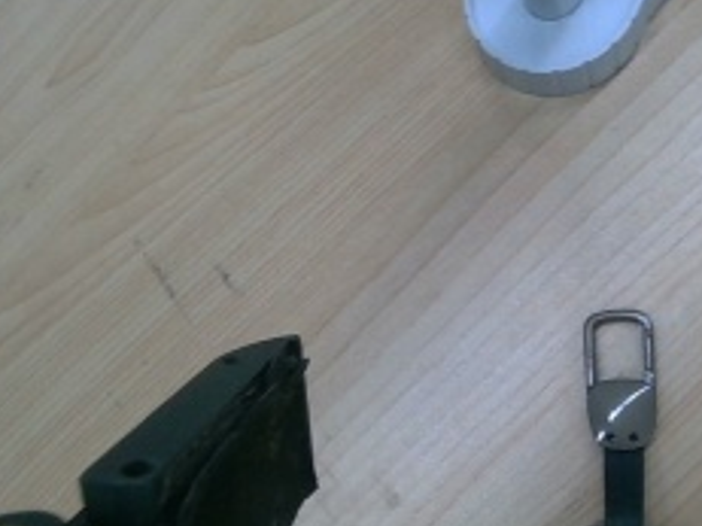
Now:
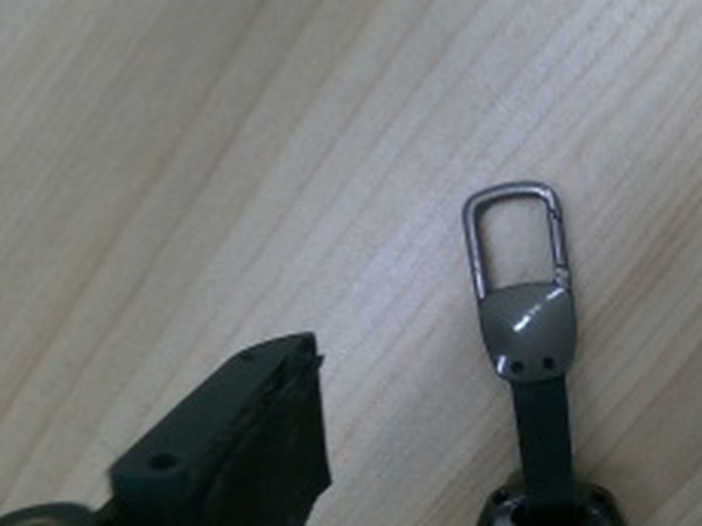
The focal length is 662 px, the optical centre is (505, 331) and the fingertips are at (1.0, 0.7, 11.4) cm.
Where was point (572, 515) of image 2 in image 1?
out of view
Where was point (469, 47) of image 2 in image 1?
[601, 218]
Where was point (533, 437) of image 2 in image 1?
[616, 490]
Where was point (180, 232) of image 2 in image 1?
[381, 316]
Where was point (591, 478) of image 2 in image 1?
out of view
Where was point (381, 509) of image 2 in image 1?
out of view
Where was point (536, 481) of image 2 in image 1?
[614, 522]
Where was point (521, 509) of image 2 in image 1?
out of view
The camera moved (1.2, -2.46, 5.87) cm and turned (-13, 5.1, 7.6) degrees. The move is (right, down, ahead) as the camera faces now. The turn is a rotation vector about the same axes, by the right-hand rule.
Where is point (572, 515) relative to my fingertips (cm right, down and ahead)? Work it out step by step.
In image 1: out of view, so can't triangulate
Estimated depth ≈ 14.2 cm
Right of the camera = (x - centre x) * depth / focal length = (572 - 505) * 14.2 / 662 = 1.4 cm
Down from the camera = (y - centre y) * depth / focal length = (515 - 331) * 14.2 / 662 = 3.9 cm
From the fingertips = (right, down, depth) - fingertips = (1.4, 3.9, 14.2) - (1.0, 0.7, 11.4) = (0.4, 3.2, 2.8) cm
If I closed now, would that point be between the fingertips? no
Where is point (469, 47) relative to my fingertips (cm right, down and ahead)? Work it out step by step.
In image 1: (601, 218)
Lens distortion: small
Without the rotation = (601, 218) rotated by (13, -5.1, -7.6) degrees = (519, 47)
Shift in x = 519 - 469 = 50 px
Pixels from centre = 519 - 505 = 14 px
Depth = (focal length * move right - pixels from centre * move ahead) / shift = (662 * 1.2 - 14 * 5.87) / 50 = (794.4 - 82.18) / 50 = 712.22 / 50 = 14.2 cm
Right of the camera = (x - centre x) * depth / focal length = (469 - 505) * 14.2 / 662 = -0.8 cm
Down from the camera = (y - centre y) * depth / focal length = (47 - 331) * 14.2 / 662 = -6.1 cm
From the fingertips = (right, down, depth) - fingertips = (-0.8, -6.1, 14.2) - (1.0, 0.7, 11.4) = (-1.8, -6.8, 2.8) cm
If I closed now, would that point be between the fingertips? no
